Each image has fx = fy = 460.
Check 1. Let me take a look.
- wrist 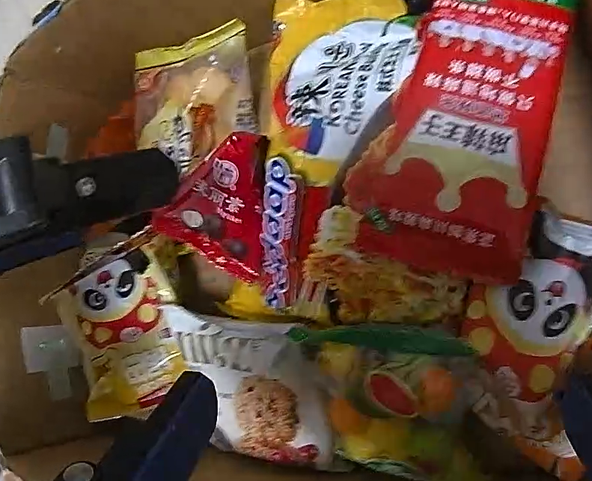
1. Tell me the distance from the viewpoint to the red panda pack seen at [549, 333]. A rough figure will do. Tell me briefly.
The depth is 125 mm.
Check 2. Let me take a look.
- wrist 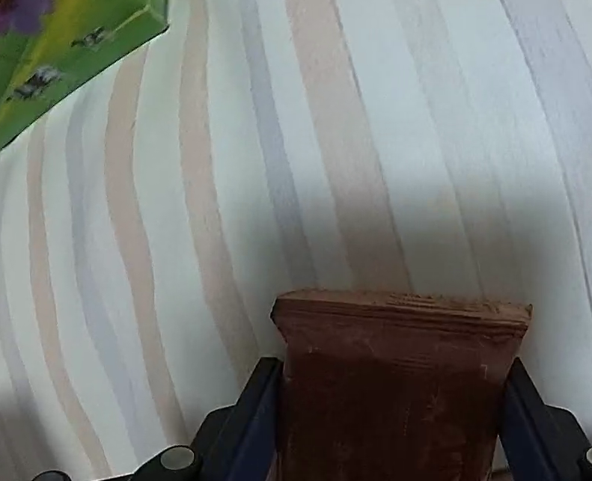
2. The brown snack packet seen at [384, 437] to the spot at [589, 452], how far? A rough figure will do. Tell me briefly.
It comes to 44 mm.
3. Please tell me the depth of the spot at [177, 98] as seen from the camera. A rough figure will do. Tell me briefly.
123 mm from the camera.
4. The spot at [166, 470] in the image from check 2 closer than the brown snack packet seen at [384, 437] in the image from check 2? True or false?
True
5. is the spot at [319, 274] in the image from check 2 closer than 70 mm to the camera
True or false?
False
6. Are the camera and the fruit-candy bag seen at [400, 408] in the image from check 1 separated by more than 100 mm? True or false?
True
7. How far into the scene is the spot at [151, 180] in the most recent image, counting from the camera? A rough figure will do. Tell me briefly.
The depth is 126 mm.
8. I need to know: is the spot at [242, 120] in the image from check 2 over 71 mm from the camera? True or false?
True
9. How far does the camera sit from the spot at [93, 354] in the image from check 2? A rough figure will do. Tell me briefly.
It's about 131 mm away.
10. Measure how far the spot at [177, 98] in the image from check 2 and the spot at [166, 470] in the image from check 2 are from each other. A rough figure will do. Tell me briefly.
94 mm or so.
